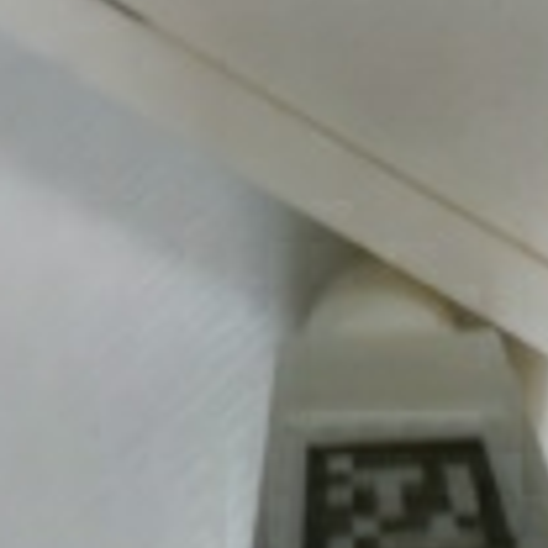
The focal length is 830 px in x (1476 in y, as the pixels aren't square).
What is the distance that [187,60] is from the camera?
113 mm

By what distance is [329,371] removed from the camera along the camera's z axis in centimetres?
9.6

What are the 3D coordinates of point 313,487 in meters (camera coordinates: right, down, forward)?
(0.004, 0.011, 0.079)

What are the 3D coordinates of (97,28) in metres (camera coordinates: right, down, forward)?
(-0.023, -0.018, 0.113)

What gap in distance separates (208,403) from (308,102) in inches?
1.75

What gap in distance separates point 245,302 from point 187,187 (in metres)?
0.01

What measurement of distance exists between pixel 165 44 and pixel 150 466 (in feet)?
0.16

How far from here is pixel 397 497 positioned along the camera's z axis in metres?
0.08

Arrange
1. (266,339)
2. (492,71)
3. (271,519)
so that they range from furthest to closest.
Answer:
(266,339), (492,71), (271,519)

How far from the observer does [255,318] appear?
14.2cm

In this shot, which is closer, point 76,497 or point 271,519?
point 271,519

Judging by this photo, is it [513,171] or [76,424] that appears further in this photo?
[76,424]

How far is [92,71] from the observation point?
0.373 ft

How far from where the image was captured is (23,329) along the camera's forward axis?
0.480 ft

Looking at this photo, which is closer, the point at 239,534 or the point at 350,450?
the point at 350,450

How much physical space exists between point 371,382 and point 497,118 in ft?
0.10

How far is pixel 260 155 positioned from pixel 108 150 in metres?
0.04

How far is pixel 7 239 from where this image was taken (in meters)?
0.14

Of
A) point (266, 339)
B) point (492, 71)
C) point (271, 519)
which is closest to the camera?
point (271, 519)

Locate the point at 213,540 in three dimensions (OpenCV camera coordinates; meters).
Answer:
(-0.011, 0.026, 0.147)

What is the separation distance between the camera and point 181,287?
143mm

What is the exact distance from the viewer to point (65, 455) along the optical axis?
148mm

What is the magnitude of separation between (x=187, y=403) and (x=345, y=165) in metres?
0.05
